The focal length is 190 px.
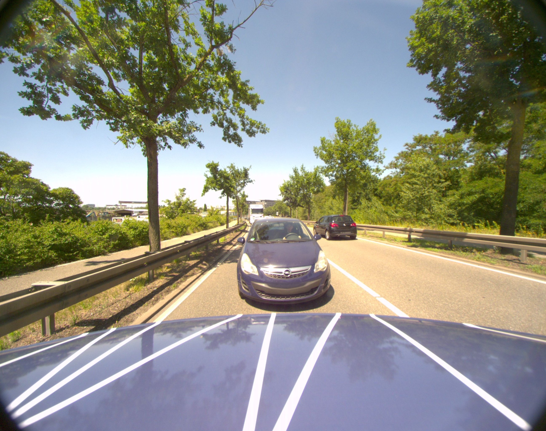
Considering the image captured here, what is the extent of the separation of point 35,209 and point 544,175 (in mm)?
30760

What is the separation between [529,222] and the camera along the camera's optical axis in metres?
11.0

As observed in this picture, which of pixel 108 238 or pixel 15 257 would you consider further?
pixel 108 238

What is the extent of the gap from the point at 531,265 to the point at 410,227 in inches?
473

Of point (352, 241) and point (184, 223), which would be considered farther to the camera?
point (184, 223)

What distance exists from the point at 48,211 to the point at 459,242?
19760 millimetres

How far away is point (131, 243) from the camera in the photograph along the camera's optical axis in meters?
9.05

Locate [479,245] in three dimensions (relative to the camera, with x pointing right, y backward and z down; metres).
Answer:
(6.07, -5.67, 0.84)

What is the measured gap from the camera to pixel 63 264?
5.95 meters

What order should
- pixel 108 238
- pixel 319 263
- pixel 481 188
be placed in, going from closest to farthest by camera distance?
pixel 319 263
pixel 108 238
pixel 481 188

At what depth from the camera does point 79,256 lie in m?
6.37

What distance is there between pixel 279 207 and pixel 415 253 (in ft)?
153

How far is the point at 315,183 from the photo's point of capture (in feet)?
91.8

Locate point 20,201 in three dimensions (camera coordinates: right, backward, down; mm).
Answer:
(-13927, -10548, -901)

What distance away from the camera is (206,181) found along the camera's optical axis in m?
17.3

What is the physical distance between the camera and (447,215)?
57.0 feet

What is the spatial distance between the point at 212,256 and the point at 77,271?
379 cm

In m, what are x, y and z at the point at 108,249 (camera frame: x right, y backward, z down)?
(-6.48, -7.51, 1.25)

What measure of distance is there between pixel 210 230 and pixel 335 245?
15598mm

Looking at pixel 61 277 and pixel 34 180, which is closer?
pixel 61 277

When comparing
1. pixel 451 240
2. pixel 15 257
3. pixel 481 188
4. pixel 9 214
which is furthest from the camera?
pixel 481 188

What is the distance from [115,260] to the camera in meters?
6.83

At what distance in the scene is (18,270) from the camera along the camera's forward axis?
15.5ft
